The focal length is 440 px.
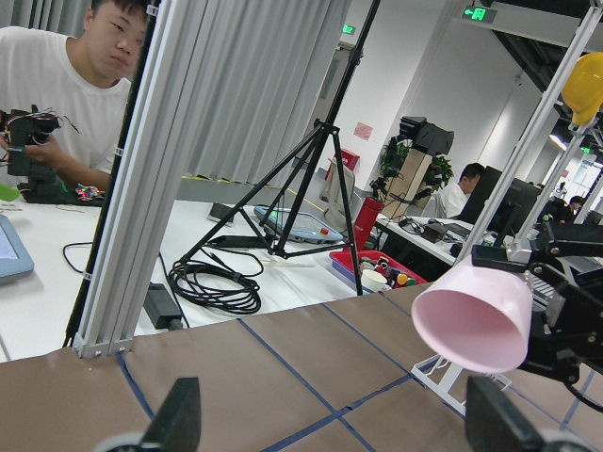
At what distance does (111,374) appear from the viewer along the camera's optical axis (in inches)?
21.29

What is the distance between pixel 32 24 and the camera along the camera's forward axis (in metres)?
2.800

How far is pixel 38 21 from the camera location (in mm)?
2810

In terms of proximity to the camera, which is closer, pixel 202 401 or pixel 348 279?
pixel 202 401

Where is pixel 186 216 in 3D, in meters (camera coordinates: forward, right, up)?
(1.317, -0.355, 0.035)

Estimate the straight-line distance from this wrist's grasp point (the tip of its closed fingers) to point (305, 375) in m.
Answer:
0.562

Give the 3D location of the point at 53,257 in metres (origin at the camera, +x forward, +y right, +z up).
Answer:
(0.858, -0.493, -0.058)

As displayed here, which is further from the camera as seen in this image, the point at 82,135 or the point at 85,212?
the point at 82,135

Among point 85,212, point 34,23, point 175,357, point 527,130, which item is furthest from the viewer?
point 34,23

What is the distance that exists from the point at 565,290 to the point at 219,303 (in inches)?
27.48

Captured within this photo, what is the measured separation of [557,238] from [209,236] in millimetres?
828

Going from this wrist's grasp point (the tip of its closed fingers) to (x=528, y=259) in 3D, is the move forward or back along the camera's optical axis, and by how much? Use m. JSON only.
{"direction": "forward", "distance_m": 0.190}

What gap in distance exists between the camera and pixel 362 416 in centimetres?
65.5

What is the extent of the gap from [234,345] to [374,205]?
2.989 feet

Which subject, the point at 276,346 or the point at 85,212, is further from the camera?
the point at 85,212

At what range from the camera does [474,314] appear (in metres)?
0.376

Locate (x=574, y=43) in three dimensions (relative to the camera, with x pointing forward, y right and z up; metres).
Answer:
(1.215, 0.755, 0.515)

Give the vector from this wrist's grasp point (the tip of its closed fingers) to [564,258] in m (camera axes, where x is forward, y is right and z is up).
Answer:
(0.180, 0.191, 0.034)

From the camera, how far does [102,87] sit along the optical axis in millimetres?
1316

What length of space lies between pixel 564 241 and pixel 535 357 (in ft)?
0.382

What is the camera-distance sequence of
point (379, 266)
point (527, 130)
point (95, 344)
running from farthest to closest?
1. point (379, 266)
2. point (527, 130)
3. point (95, 344)

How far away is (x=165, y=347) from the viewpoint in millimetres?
626

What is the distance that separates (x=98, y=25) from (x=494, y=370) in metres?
1.248

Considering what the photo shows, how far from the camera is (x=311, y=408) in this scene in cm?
62.9

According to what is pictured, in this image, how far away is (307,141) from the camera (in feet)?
3.592

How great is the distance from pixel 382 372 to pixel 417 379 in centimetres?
7.9

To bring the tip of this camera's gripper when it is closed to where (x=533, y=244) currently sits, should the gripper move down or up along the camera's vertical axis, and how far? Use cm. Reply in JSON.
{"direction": "up", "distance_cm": 4.4}
